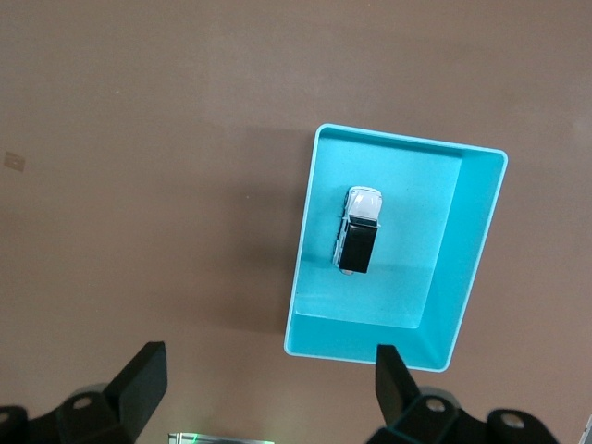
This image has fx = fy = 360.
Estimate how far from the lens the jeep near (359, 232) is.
50.5 cm.

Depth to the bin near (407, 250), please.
57.3 cm.

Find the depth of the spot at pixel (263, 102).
51.4 cm.

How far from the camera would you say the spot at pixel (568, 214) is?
55.9 cm.

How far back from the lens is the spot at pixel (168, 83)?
50.7 cm.

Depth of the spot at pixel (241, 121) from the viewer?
52.1 cm.

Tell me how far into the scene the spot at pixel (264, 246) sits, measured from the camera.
57.0 cm.

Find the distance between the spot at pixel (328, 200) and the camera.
55.2 cm.

